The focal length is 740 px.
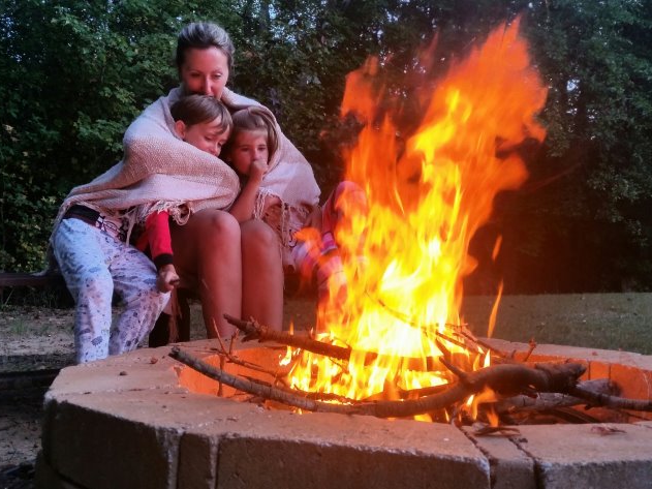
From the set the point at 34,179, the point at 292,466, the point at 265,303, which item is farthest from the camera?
the point at 34,179

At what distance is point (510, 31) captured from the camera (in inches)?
410

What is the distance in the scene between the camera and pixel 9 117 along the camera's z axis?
28.6ft

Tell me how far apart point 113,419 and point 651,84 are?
1273 centimetres

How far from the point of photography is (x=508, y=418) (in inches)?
81.9

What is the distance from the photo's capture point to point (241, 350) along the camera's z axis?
2687 millimetres

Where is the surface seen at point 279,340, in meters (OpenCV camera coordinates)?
(-0.14, 0.29, 2.23)

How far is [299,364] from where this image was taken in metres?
2.51

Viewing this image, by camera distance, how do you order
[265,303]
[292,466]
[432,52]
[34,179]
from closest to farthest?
[292,466] → [265,303] → [34,179] → [432,52]

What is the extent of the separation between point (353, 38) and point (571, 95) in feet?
11.8

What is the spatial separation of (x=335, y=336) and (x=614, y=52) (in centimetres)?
1073

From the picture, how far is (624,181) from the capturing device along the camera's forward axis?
12.2 m

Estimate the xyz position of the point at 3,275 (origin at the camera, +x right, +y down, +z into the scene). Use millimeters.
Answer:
(-1537, 148, 3479)

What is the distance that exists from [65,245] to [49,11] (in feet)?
21.3

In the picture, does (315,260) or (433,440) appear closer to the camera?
(433,440)

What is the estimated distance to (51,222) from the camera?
878cm

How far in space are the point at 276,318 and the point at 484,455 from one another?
1.90 meters

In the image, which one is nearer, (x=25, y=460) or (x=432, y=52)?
(x=25, y=460)

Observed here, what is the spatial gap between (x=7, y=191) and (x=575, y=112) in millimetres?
8467

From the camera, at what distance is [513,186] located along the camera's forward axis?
38.0ft

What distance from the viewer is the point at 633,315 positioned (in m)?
7.98

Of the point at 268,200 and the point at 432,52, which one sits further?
the point at 432,52

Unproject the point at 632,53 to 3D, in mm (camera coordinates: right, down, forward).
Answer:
(5347, -3333, 13035)
